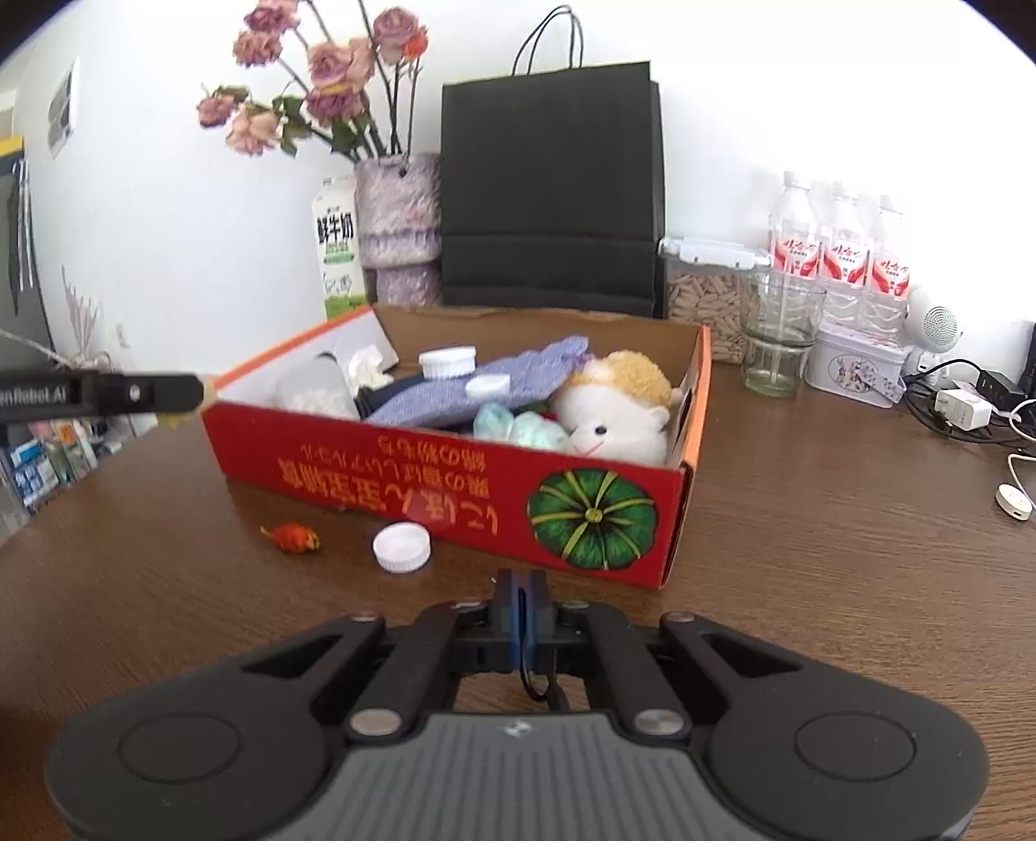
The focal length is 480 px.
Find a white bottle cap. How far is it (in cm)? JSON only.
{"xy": [444, 363], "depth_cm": 33.0}
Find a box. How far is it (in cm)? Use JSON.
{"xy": [480, 495], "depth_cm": 22.8}
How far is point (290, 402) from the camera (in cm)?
27.2
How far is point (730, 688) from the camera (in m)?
0.061
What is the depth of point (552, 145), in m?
0.431
